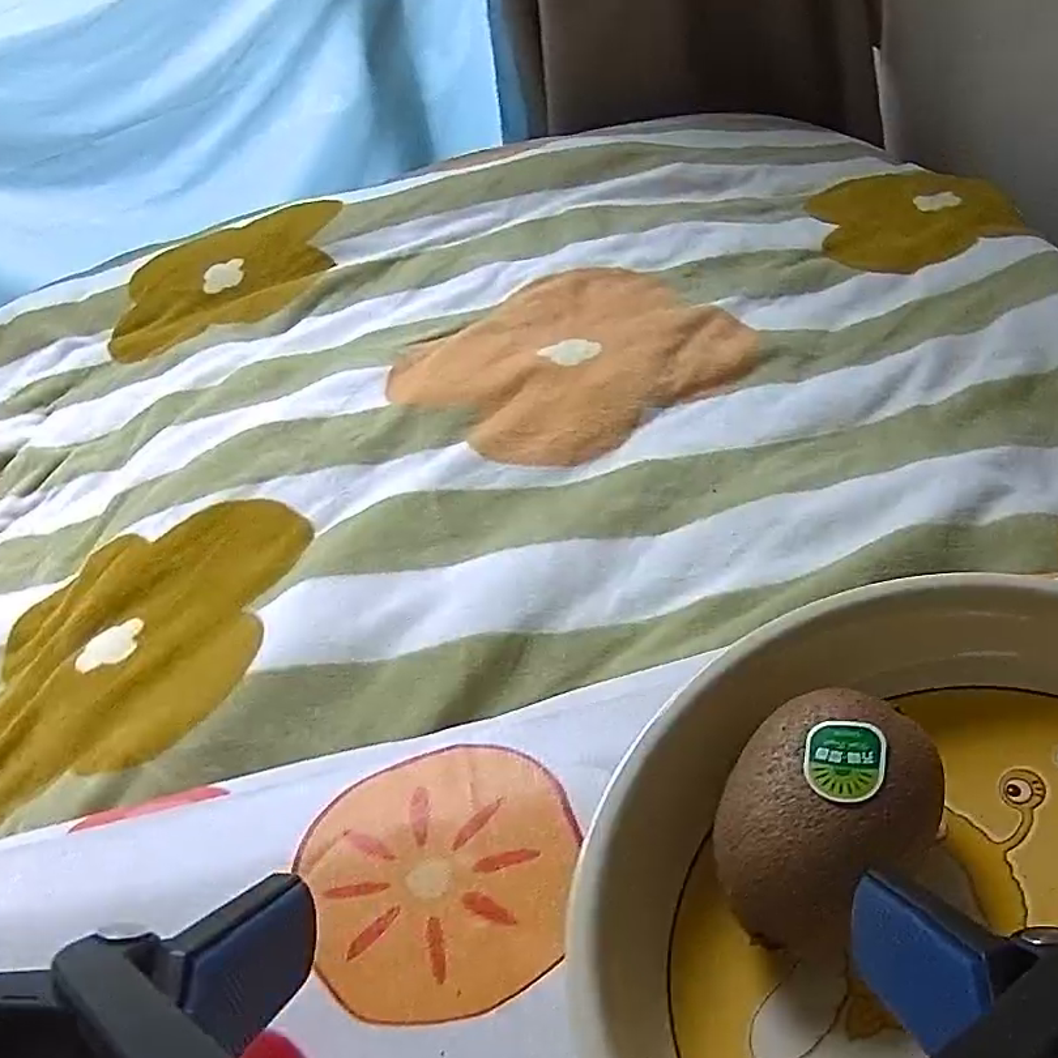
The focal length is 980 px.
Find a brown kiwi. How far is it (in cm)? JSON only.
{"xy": [830, 815], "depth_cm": 20.0}
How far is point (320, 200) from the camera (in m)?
1.00
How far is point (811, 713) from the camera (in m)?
0.22
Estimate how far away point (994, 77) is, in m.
0.94
